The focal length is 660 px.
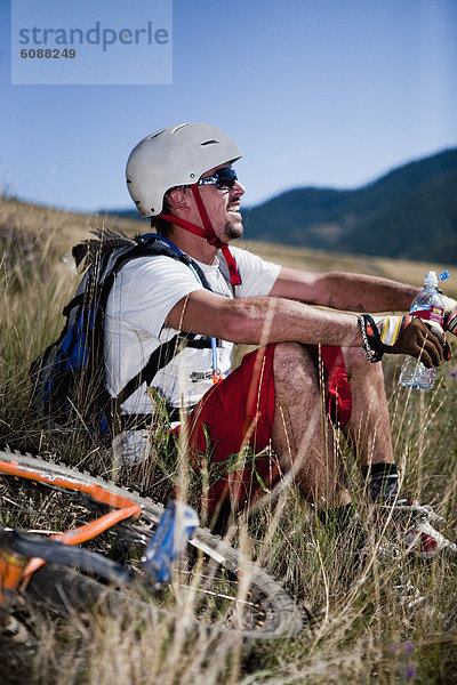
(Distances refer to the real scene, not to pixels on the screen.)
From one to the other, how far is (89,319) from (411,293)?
2058mm

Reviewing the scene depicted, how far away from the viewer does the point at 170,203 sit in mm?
4293

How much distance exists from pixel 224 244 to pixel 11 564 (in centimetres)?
265

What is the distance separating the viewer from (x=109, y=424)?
11.8 ft

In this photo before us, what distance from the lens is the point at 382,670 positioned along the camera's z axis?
7.54 ft

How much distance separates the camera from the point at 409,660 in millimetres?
2338

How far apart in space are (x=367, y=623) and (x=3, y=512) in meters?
1.65

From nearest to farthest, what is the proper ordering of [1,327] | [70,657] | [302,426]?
[70,657] → [302,426] → [1,327]

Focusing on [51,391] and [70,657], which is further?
[51,391]

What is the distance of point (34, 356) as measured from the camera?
4.59m

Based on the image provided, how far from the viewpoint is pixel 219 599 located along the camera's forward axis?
2.71m

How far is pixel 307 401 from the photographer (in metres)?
3.30

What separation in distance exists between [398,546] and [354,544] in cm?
23

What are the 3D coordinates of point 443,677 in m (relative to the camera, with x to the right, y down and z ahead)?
(0.78, 1.21, 2.38)

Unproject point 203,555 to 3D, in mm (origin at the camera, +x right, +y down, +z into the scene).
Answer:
(-104, 900, 2777)

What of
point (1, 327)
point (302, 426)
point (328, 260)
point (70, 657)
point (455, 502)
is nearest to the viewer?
point (70, 657)

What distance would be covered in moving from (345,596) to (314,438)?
31.6 inches

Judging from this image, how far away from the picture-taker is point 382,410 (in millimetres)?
3645

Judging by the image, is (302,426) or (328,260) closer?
(302,426)

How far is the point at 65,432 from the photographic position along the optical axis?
3492 mm

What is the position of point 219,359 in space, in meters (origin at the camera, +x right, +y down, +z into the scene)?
(-0.05, 0.10, 3.90)

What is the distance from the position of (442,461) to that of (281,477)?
1.74 meters

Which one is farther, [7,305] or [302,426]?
[7,305]
